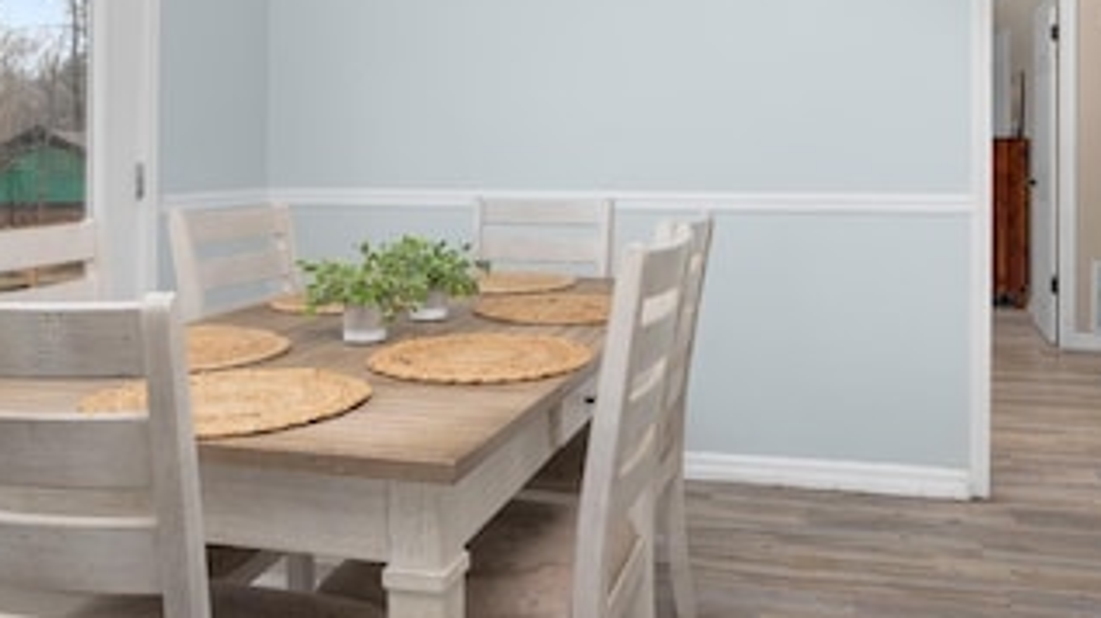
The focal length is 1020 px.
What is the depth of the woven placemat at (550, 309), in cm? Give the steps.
Edges: (474, 309), (609, 309)
Physical size ≈ 28.0 cm
Apparent size = 609 - 474 = 135 px
Depth = focal length · physical size / apparent size = 1020 · 28.0 / 135 = 211.6 cm
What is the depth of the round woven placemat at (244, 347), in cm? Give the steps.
Edges: (185, 349), (290, 340)
Physical size ≈ 17.7 cm
Apparent size = √((290 - 185)² + (349 - 340)²) = 105 px
Depth = focal length · physical size / apparent size = 1020 · 17.7 / 105 = 171.9 cm
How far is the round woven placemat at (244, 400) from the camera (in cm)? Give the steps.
Edges: (85, 413), (371, 385)
Physical size ≈ 38.6 cm
Apparent size = √((371 - 85)² + (413 - 385)²) = 287 px
Depth = focal length · physical size / apparent size = 1020 · 38.6 / 287 = 137.2 cm
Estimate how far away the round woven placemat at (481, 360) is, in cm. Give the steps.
Edges: (369, 357), (593, 357)
Physical size ≈ 35.6 cm
Apparent size = 593 - 369 = 224 px
Depth = focal length · physical size / apparent size = 1020 · 35.6 / 224 = 162.1 cm
